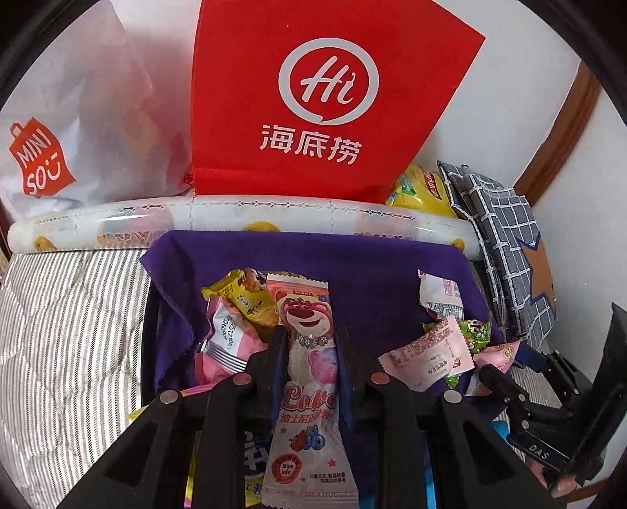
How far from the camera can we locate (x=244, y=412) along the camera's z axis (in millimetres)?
64

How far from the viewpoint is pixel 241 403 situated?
2.61 inches

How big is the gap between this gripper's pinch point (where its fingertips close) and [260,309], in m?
0.032

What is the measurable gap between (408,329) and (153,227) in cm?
25.2

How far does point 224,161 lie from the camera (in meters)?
0.207

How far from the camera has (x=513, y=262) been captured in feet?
0.777

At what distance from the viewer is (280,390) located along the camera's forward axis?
85 mm

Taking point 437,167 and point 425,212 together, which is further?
point 437,167

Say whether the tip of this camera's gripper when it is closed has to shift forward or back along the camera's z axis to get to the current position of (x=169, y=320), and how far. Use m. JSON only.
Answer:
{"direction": "forward", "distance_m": 0.020}

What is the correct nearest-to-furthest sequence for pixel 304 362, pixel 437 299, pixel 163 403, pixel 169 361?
pixel 163 403
pixel 304 362
pixel 169 361
pixel 437 299

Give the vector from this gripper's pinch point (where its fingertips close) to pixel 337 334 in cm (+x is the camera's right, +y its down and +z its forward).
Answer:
(1.3, -0.5, -1.7)

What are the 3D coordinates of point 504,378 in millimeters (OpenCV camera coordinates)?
(157, 85, 132)

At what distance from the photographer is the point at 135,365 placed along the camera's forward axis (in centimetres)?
14.2

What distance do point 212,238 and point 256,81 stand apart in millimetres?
136

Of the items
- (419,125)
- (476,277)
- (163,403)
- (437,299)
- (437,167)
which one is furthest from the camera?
(437,167)

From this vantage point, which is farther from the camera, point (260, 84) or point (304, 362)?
point (260, 84)

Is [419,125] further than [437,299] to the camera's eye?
No

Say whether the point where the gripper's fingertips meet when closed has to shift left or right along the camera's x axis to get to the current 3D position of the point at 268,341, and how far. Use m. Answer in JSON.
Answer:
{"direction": "left", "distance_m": 0.023}

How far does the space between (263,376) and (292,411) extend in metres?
0.026

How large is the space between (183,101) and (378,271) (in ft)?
0.968

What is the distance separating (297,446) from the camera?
0.081 metres

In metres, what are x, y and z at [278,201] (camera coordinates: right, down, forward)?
(-0.028, -0.063, 0.204)

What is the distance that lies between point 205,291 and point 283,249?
8.5cm

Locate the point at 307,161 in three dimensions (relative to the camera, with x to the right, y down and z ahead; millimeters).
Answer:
(-3, -109, 219)

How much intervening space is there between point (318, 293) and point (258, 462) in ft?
0.322

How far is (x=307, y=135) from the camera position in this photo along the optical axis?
195 millimetres

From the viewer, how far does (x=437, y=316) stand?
218 mm
